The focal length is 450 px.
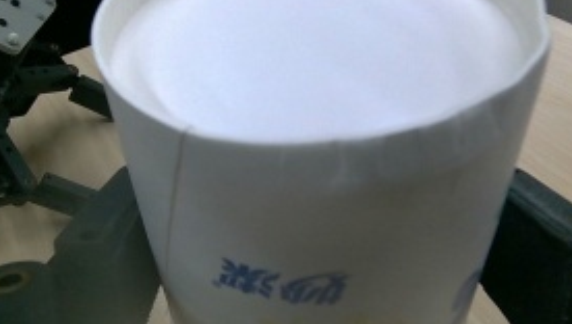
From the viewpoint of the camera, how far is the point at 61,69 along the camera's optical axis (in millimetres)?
331

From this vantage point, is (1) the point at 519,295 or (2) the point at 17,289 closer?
(2) the point at 17,289

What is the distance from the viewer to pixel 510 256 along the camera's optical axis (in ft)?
0.268

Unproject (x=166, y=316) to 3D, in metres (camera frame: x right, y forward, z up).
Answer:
(-0.066, 0.248, -0.085)

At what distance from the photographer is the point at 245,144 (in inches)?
1.86

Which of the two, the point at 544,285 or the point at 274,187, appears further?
the point at 544,285

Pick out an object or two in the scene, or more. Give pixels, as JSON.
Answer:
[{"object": "cup", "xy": [326, 96]}]

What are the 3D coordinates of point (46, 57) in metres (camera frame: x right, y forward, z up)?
(-0.179, 0.330, 0.078)

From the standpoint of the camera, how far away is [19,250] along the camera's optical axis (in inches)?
11.15

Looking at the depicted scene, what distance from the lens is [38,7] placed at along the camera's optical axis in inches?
10.46

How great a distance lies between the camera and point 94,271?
0.219 ft

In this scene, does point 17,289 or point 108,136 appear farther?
point 108,136

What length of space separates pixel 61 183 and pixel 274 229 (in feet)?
0.841

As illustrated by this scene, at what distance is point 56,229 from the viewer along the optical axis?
11.56 inches

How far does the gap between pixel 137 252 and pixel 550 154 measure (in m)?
0.312

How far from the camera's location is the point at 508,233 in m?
0.082

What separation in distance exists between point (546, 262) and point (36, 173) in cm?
34.5

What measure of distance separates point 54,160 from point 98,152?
33mm
